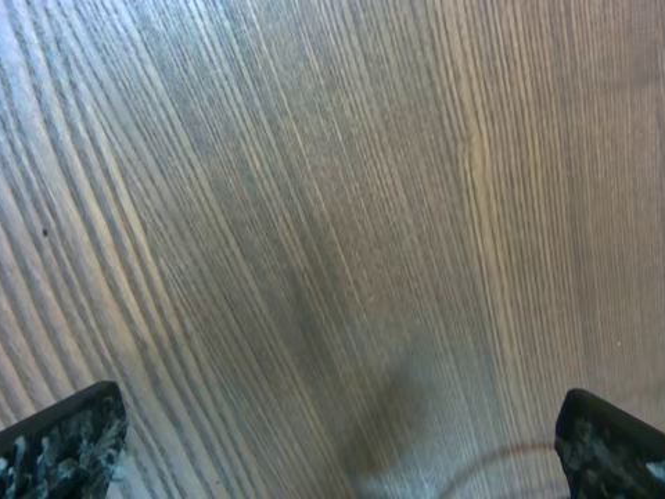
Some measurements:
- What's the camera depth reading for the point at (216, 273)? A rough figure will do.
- Approximately 17cm
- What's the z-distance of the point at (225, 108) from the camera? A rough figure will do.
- Approximately 15cm
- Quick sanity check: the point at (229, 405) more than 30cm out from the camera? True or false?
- False
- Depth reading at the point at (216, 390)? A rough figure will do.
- Approximately 18cm
